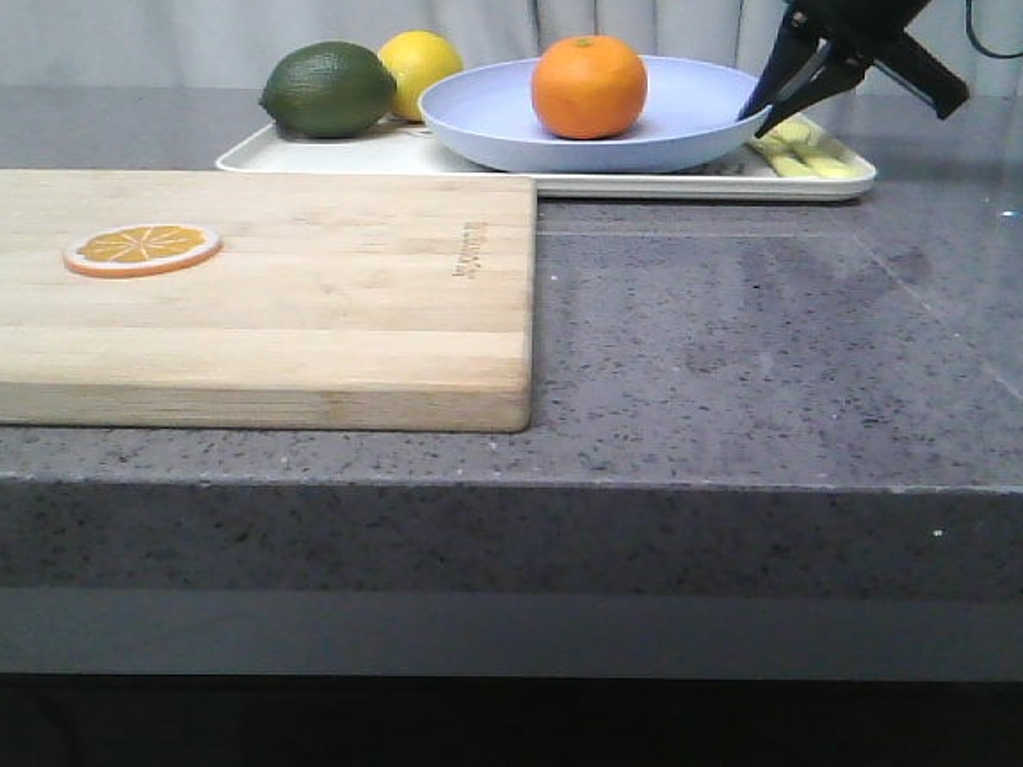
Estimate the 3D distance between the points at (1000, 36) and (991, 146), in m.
0.10
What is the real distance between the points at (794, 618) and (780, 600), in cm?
0.8
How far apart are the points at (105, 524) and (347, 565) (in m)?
0.07
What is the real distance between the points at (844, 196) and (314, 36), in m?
0.54
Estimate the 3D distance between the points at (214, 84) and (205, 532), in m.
0.69
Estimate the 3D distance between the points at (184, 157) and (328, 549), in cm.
71.9
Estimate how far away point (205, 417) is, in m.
0.26
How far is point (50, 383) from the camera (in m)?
0.26
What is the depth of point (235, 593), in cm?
28.3
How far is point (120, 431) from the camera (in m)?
0.26
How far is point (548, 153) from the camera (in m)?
0.47
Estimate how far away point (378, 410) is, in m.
0.26
